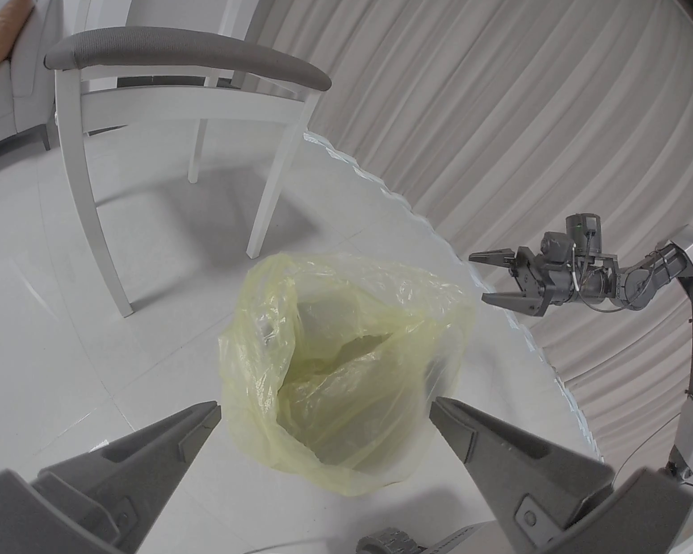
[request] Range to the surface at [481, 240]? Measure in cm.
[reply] 122.8 centimetres from the camera.
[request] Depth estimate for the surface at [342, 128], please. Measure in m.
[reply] 1.332 metres, roughly.
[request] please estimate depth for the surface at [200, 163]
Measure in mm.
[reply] Somewhere near 717 millimetres.
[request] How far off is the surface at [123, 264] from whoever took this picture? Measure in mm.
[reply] 375 millimetres, roughly.
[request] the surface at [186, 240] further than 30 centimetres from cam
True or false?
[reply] true
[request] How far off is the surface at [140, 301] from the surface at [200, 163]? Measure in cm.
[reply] Looks like 61.1 centimetres.
